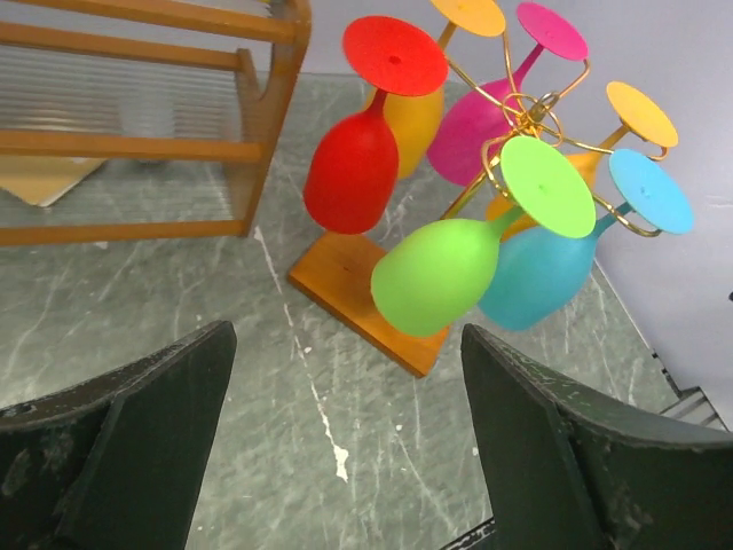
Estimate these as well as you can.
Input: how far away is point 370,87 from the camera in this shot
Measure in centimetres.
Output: Approx. 81.0cm
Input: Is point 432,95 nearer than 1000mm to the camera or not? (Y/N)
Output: Y
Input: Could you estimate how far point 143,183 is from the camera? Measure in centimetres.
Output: Approx. 54.9cm
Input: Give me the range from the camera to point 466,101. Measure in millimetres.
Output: Approx. 455mm
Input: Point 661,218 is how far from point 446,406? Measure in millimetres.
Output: Approx. 348mm
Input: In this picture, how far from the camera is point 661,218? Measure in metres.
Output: Approx. 0.305m
